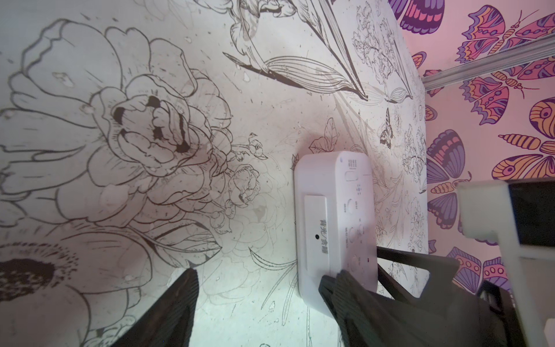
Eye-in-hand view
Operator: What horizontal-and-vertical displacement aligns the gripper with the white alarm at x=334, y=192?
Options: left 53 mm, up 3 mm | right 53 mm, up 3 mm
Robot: right 53 mm, up 3 mm
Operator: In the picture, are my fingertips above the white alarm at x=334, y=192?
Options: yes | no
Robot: no
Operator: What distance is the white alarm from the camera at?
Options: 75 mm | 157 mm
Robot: 157 mm
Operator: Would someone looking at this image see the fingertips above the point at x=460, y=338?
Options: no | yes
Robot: yes
